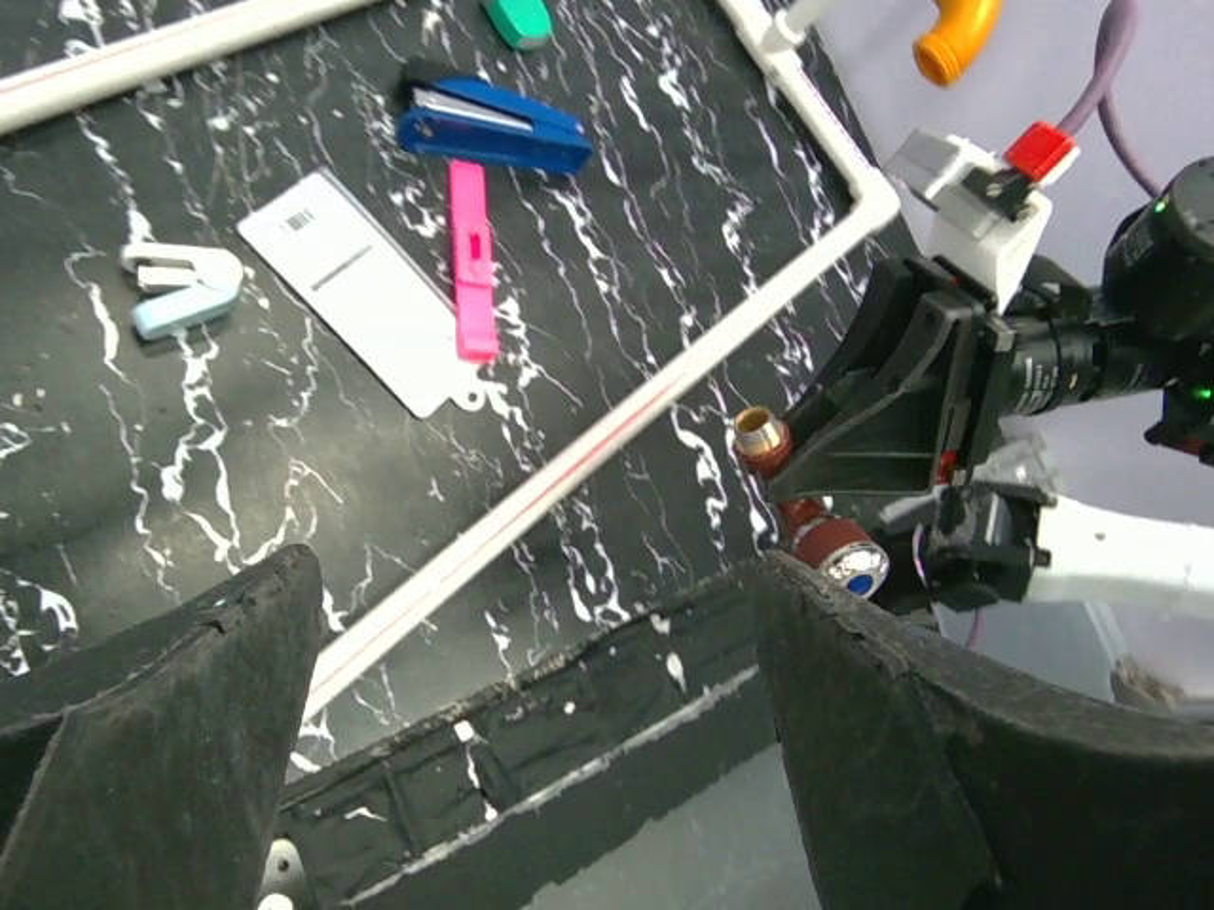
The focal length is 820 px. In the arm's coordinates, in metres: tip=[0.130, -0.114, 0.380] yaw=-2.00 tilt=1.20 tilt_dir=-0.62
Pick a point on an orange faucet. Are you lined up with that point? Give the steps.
Orange faucet: pixel (949, 46)
Going straight down, the gripper lands at: (248, 653)
Error right in the image ≈ 0.155 m
Error up in the image ≈ 0.187 m
Image right, in the arm's axes = (cos(yaw), sin(yaw)) = (cos(-2.00), sin(-2.00)) = (-0.416, -0.909)
Image up, in the arm's axes = (-sin(yaw), cos(yaw)) = (0.909, -0.416)
Move = error right · image right + error up · image up = 0.155 · (-0.416, -0.909) + 0.187 · (0.909, -0.416) = (0.106, -0.219) m
New position = tip + move = (0.130, -0.114) + (0.106, -0.219) = (0.236, -0.333) m
Length of the move = √(0.106² + (-0.219)²) = 0.243 m
Lined up (within 0.02 m)? 0.243 ≥ 0.02, so no
